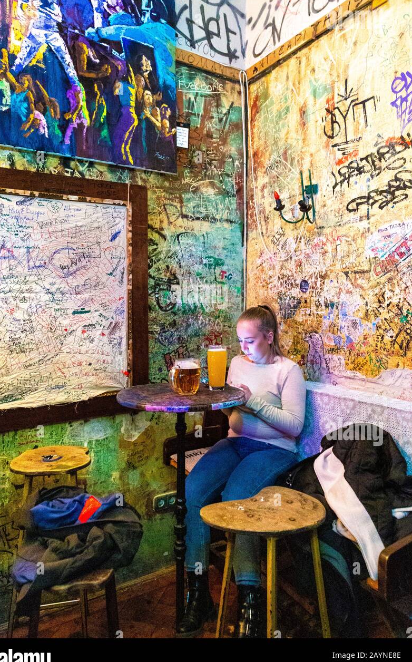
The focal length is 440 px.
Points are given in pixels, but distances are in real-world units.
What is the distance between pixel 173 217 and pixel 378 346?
1.43m

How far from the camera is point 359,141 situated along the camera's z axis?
2.30 metres

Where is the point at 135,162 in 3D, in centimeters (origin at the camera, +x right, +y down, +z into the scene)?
(-41, -98, 255)

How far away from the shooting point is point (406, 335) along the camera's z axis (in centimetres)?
211

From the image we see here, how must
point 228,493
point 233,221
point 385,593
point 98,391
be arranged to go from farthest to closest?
point 233,221 → point 98,391 → point 228,493 → point 385,593

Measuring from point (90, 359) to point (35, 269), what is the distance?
0.57 metres

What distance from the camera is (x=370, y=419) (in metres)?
2.12

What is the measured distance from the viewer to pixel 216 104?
2960 mm

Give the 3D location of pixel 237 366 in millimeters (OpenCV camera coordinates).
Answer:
(184, 205, 2590)

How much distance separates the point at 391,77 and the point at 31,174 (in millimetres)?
1835

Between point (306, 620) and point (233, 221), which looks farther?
point (233, 221)

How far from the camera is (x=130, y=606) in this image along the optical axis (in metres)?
2.45

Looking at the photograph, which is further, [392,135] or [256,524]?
[392,135]

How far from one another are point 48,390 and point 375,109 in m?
2.21

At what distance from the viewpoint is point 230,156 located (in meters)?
3.04

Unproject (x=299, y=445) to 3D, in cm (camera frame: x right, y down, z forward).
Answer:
(52, 64, 252)

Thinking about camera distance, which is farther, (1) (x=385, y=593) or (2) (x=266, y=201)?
(2) (x=266, y=201)

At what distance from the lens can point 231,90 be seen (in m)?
3.02

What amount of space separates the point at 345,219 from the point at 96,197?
4.49 ft

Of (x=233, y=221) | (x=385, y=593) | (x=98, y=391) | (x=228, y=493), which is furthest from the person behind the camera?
(x=233, y=221)

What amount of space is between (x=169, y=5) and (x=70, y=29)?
741 mm

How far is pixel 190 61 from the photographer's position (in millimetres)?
2790

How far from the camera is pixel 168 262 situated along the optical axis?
9.08ft
